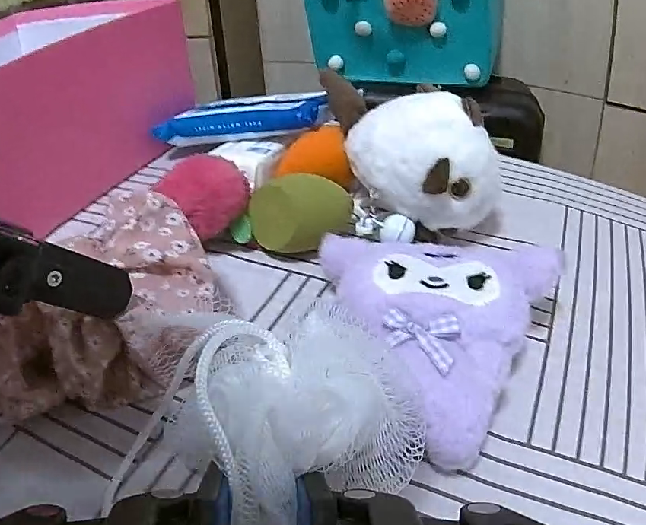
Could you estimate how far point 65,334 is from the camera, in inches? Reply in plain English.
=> Point 65,334 has a depth from the camera of 7.0 inches.
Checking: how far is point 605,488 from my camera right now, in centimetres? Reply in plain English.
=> The z-distance from the camera to point 605,488 is 16.8 centimetres.
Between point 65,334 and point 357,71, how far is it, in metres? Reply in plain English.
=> The vector from point 357,71 to point 65,334 has a length of 0.815 metres.
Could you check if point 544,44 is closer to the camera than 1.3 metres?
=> yep
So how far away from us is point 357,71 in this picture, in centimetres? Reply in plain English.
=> Point 357,71 lies at roughly 90.4 centimetres from the camera.
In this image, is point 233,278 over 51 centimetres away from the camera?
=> nope
